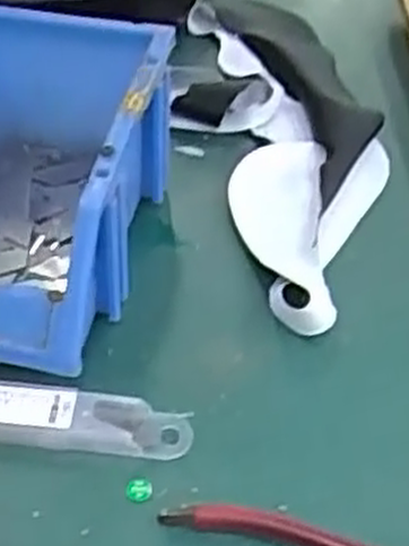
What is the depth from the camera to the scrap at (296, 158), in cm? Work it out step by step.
Edges: (186, 23), (331, 299)
Real size parallel to the image plane ≈ 16.8 cm
Apparent size = sqrt((331 - 186)^2 + (299 - 23)^2) = 312 px
Focal length ≈ 900 px
Distance = focal length * real size / apparent size = 900 * 16.8 / 312 = 48.5 cm
